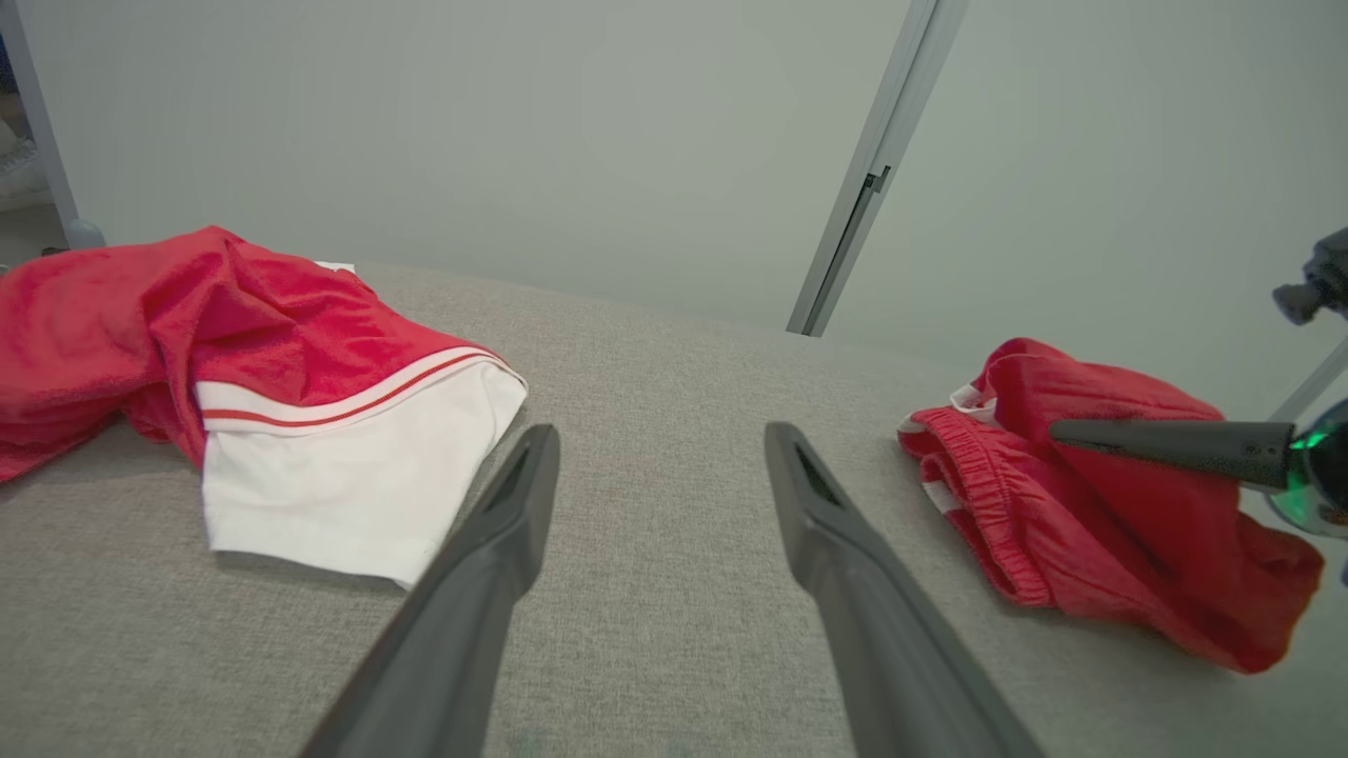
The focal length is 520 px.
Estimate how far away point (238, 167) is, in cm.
59.3
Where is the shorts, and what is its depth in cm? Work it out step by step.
Position in the image: (1105, 526)
Edge pixels: (1073, 616), (1149, 377)
Size in the image = sqrt((1149 - 1073)^2 + (616 - 377)^2) = 251 px
Actual size: about 11.6 cm
Distance from the camera = focal length * actual size / size in the image = 520 * 11.6 / 251 = 24.0 cm
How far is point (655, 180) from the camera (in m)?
0.652
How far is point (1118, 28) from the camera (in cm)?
60.1
